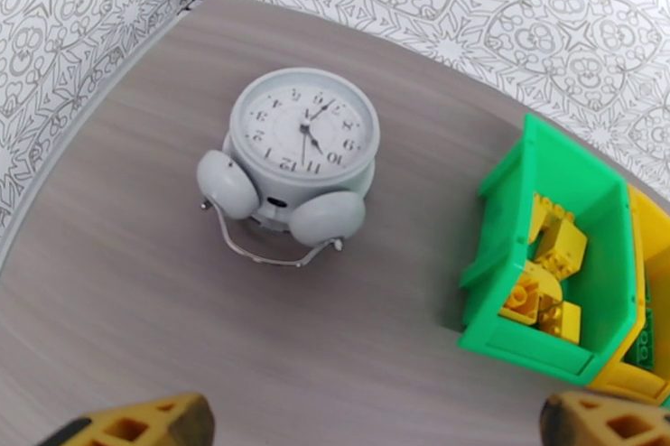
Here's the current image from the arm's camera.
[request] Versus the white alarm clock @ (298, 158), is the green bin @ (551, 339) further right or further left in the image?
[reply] Right
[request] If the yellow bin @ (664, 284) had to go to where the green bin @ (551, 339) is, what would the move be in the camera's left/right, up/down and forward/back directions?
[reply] Left: 18.9 centimeters; down: 1.9 centimeters; back: 7.4 centimeters
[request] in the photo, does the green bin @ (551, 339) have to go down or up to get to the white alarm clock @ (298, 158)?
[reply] Up
